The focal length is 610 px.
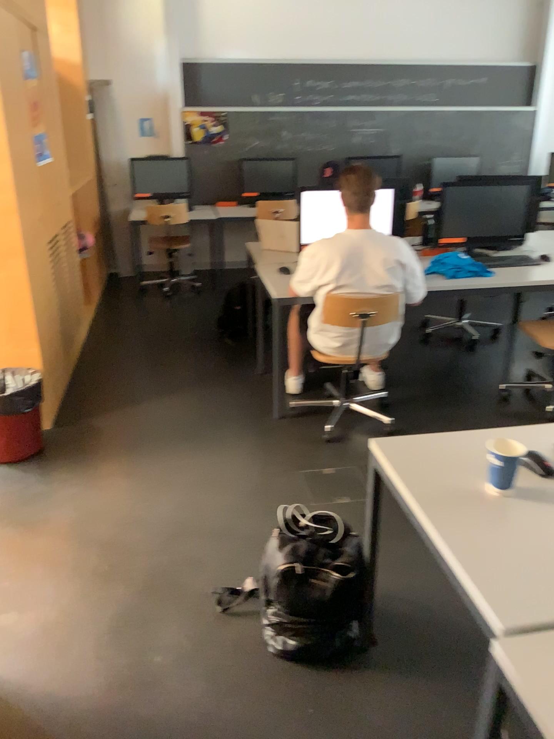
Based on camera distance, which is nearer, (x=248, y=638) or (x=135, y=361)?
(x=248, y=638)

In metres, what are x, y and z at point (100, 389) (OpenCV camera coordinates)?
(-1.06, 0.17, 3.72)

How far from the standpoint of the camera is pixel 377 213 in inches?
121

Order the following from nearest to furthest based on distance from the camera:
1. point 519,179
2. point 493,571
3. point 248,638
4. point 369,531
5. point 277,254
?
point 493,571, point 369,531, point 248,638, point 519,179, point 277,254

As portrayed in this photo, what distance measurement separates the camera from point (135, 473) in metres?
2.86

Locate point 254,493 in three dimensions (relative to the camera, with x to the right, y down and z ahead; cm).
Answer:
(-10, 58, 271)

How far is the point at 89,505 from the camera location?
103 inches

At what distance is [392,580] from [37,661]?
1.11 m

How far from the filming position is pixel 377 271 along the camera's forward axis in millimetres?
2795

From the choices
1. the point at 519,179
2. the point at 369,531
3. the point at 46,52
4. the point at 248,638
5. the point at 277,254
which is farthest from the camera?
the point at 277,254

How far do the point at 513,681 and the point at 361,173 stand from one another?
11.1ft

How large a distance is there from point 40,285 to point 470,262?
2.29m

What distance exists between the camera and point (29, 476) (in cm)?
283

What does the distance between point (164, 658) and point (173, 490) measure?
92cm

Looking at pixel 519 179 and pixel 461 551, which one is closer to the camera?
pixel 461 551

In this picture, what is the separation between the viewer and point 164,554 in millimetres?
2336

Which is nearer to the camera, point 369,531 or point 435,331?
point 369,531

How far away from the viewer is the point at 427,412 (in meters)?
3.38

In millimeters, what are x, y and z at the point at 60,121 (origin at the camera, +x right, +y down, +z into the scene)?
(-1353, -1509, 3859)

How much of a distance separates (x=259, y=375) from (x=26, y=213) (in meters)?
1.73

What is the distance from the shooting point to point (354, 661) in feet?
6.11

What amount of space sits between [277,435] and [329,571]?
4.74 feet

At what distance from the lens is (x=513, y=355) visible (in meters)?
4.18
